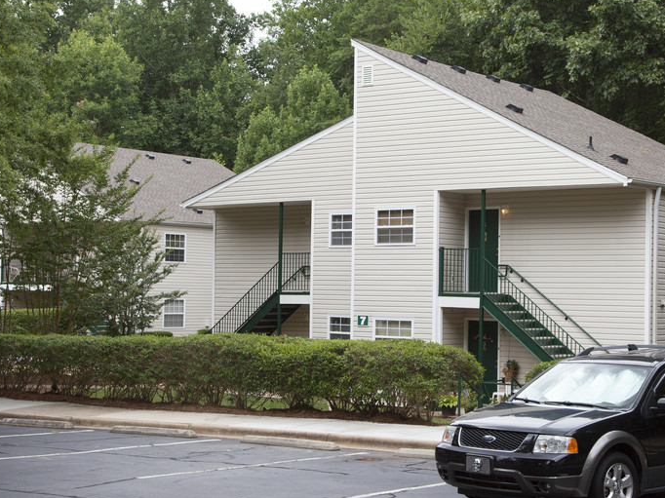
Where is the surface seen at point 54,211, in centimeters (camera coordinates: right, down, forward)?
(-684, -91, 2258)

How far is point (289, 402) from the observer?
18.0 m

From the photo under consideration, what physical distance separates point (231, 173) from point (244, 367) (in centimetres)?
3053

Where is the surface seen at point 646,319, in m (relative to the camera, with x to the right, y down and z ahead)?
(7.31, 1.63, 20.64)

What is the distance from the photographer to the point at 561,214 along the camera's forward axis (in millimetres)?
22498

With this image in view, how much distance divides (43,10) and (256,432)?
13.9 m

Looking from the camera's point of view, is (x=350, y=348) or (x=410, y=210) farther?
(x=410, y=210)

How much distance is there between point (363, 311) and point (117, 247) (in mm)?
6706

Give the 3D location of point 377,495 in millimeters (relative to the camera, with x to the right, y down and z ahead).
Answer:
(510, 2769, 10078)

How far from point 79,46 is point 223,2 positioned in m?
13.6

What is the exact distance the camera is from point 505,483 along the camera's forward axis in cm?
869

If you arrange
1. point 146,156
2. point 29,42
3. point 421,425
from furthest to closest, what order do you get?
point 146,156 → point 29,42 → point 421,425

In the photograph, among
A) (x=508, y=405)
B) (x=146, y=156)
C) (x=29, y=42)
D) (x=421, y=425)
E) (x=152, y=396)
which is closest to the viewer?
(x=508, y=405)

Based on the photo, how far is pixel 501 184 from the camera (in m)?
22.1

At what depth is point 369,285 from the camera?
2464 centimetres

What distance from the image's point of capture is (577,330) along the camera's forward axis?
21855 mm

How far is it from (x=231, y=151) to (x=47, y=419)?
44510mm

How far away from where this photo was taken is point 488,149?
22.5m

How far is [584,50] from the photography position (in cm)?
3201

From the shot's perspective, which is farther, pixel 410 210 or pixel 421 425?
pixel 410 210

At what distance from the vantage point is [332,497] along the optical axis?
995 centimetres

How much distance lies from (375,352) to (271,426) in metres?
2.28

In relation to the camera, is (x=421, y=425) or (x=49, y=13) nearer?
(x=421, y=425)
